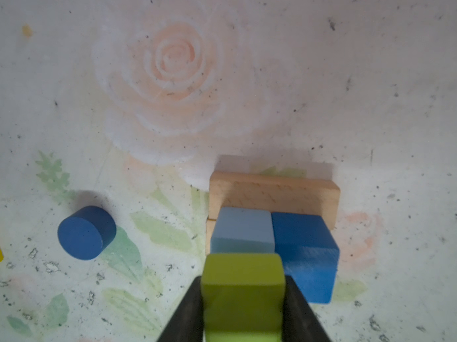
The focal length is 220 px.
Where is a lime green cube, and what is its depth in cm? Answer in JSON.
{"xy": [243, 284], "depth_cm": 7.6}
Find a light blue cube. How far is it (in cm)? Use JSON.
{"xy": [243, 231], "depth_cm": 10.9}
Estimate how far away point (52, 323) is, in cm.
18.2
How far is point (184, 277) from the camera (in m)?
0.163
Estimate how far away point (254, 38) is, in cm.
12.2
